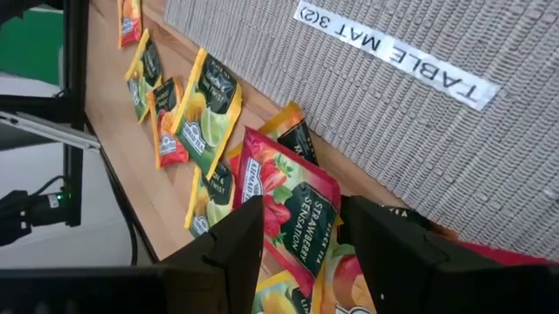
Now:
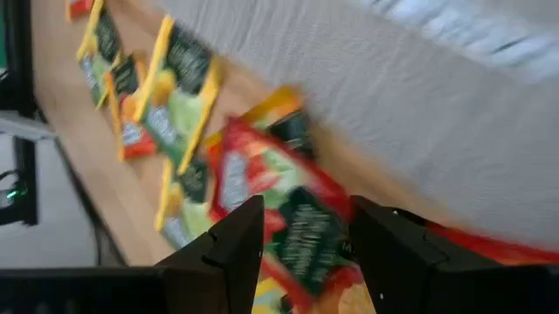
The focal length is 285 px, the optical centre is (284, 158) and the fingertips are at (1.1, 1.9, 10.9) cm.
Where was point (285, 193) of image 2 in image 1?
[291, 189]
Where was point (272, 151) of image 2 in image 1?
[282, 155]
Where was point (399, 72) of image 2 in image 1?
[381, 97]
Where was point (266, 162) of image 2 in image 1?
[277, 165]
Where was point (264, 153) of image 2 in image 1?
[275, 158]
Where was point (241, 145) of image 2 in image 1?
[257, 152]
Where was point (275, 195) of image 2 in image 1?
[282, 191]
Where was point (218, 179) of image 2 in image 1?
[238, 182]
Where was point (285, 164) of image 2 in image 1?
[292, 165]
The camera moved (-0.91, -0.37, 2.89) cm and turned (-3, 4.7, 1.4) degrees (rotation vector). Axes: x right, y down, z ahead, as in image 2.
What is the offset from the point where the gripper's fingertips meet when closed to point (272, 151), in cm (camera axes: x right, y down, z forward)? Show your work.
In image 1: (282, 155)
Lens distortion: small
With the camera's turn undone = (282, 155) rotated by (3, -4.7, -1.4) degrees = (258, 140)
Disparity in x = 258 - 272 = -14 px
Pixels from centre = 258 - 284 = -26 px
Depth = (focal length * move right - pixels from centre * move ahead) / disparity = (285 * (-0.91) - (-26) * 2.89) / (-14) = (-259.35 - (-75.14)) / (-14) = -184.21 / (-14) = 13.2 cm
Right of the camera = (x - centre x) * depth / focal length = (272 - 284) * 13.2 / 285 = -0.6 cm
Down from the camera = (y - centre y) * depth / focal length = (151 - 158) * 13.2 / 285 = -0.3 cm
Offset = (right, down, depth) - fingertips = (-0.6, -0.3, 13.2) - (1.1, 1.9, 10.9) = (-1.7, -2.2, 2.3) cm
Would closing now pinch that exact spot? no
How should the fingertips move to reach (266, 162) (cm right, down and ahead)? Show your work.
In image 1: (277, 165)
Lens distortion: small
With the camera's turn undone = (277, 165) rotated by (3, -4.7, -1.4) degrees = (253, 151)
Disparity in x = 253 - 266 = -13 px
Pixels from centre = 253 - 284 = -31 px
Depth = (focal length * move right - pixels from centre * move ahead) / disparity = (285 * (-0.91) - (-31) * 2.89) / (-13) = (-259.35 - (-89.59)) / (-13) = -169.76 / (-13) = 13.1 cm
Right of the camera = (x - centre x) * depth / focal length = (266 - 284) * 13.1 / 285 = -0.8 cm
Down from the camera = (y - centre y) * depth / focal length = (162 - 158) * 13.1 / 285 = 0.2 cm
Offset = (right, down, depth) - fingertips = (-0.8, 0.2, 13.1) - (1.1, 1.9, 10.9) = (-1.9, -1.7, 2.2) cm
Would closing now pinch that exact spot? no
